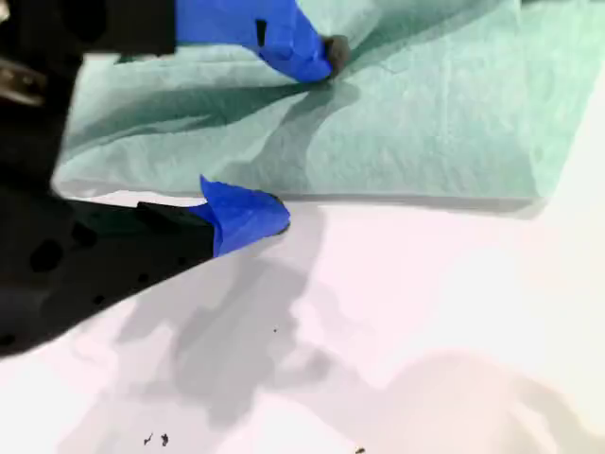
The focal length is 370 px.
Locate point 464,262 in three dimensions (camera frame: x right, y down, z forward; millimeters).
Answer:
(51, 10, 119)

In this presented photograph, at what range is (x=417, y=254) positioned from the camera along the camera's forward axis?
0.409ft

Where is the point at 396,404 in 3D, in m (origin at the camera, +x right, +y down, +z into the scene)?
(0.028, 0.054, 0.115)

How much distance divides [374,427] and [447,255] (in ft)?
0.19

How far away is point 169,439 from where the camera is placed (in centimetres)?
14.1

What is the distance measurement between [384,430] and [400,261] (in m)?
0.05

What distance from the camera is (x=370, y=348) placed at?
0.402 ft

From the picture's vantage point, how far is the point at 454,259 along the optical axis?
0.12 m

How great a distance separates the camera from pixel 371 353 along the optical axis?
4.81 inches

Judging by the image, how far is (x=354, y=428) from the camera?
0.12m

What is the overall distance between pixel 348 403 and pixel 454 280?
0.172ft

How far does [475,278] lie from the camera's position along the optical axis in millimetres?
117

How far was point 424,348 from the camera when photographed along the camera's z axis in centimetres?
11.7

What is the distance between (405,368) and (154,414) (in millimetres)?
101

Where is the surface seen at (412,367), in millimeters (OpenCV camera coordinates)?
(34, 43, 117)

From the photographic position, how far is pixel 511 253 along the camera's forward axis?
0.12 m
